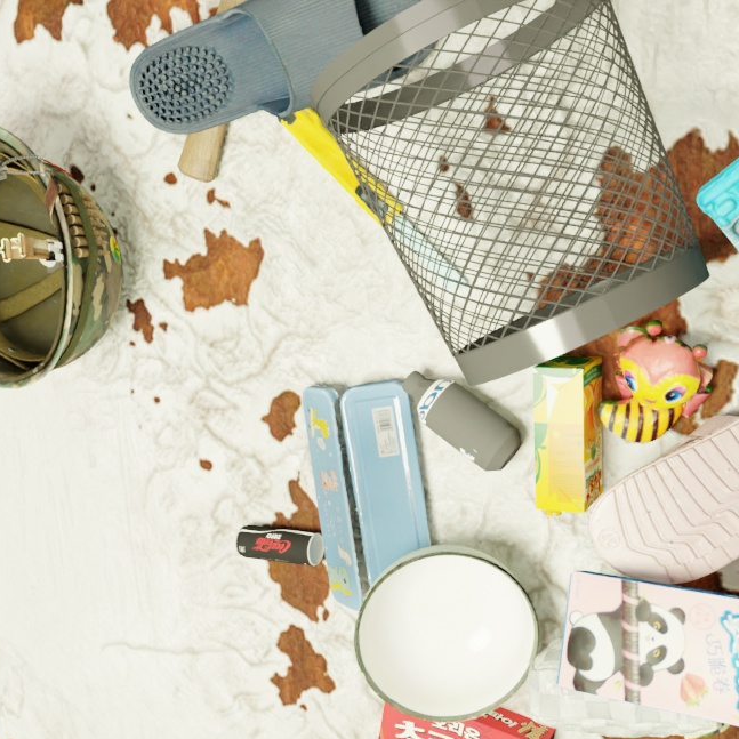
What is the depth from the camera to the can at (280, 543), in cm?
98.6
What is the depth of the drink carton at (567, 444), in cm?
84.0
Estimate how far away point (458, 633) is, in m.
0.860
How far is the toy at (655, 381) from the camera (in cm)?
81.1
